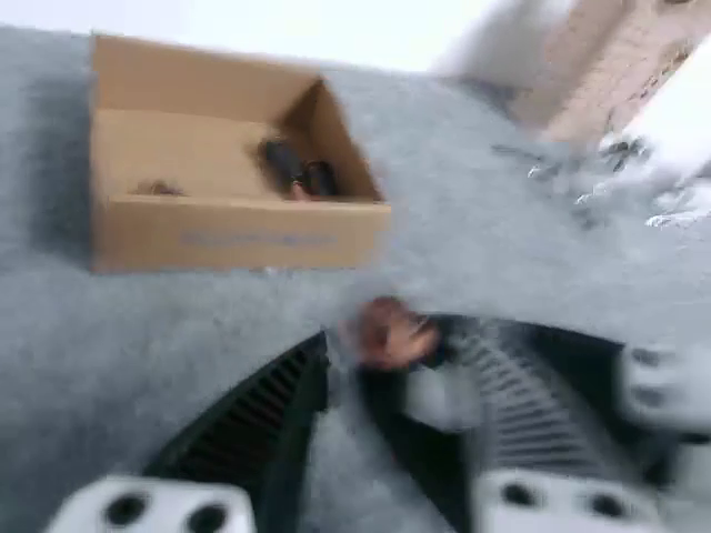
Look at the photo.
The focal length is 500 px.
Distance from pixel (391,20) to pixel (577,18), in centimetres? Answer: 18 cm
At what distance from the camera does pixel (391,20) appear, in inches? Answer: 20 in
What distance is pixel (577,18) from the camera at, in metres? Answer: 0.50 m
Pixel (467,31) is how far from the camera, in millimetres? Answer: 564 mm
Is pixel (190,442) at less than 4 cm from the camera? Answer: no
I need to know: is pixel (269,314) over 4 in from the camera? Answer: yes
